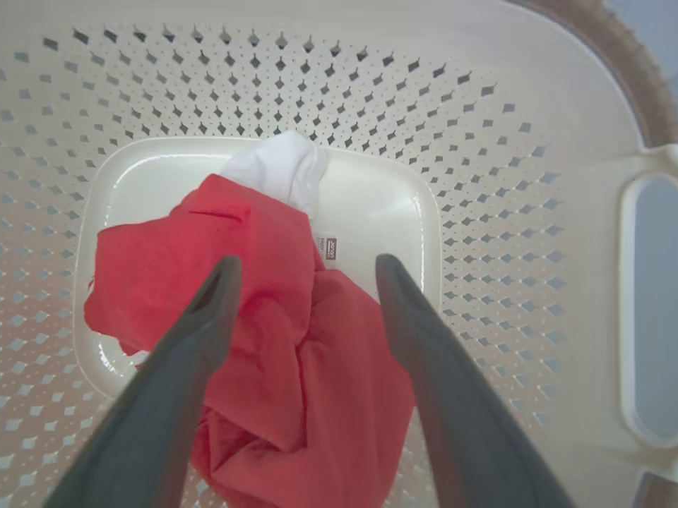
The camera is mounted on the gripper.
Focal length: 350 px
I'd like to know which is nearer the camera: the cream basket near (501, 176) or the surface at (388, 475).
[A] the surface at (388, 475)
[B] the cream basket near (501, 176)
A
distance camera the red clothes near (282, 339)
[A] 11.7 in
[B] 6.0 in
B
What is the true 3D distance from the surface at (539, 385) to the surface at (388, 475)?
[A] 1.8 in
[B] 3.3 in
B
Using depth, how far is the red clothes near (282, 339) from the cream basket near (501, 176)?
[A] 3.3 in
[B] 1.8 in
[C] 5.9 in
[D] 1.0 in
C
Not the pixel distance, the real one: how far is the surface at (587, 117) from the surface at (19, 354)?
[A] 11.4 in
[B] 6.3 in
A
Give me the depth of the surface at (587, 117).
[A] 3.5 in
[B] 5.7 in
B
If I drew a straight line from the surface at (269, 416) to the surface at (473, 275), how long would it be?
[A] 6.0 in
[B] 12.3 in
[C] 3.0 in
[D] 1.5 in
A
Report the depth value at the surface at (373, 50).
[A] 24.5 in
[B] 6.2 in
[C] 12.3 in
[D] 48.8 in
B
